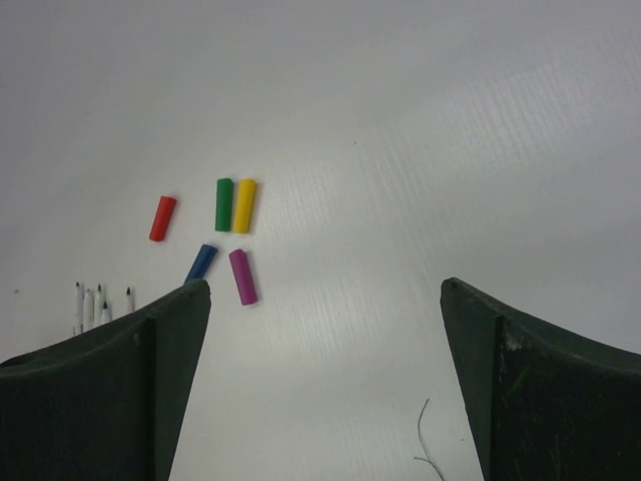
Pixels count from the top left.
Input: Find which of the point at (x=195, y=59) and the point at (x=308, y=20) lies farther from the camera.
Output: the point at (x=195, y=59)
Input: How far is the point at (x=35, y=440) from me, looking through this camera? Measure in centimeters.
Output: 6.4 centimetres
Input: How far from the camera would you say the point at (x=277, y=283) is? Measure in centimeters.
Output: 29.0 centimetres
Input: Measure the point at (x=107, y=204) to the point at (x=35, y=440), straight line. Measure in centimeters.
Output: 36.9 centimetres
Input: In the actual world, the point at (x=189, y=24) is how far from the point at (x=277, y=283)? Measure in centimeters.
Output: 24.6 centimetres
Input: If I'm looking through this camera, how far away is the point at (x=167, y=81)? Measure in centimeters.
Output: 35.4 centimetres
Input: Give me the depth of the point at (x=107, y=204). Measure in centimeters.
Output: 38.4 centimetres
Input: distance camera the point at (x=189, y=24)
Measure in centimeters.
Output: 34.5 centimetres
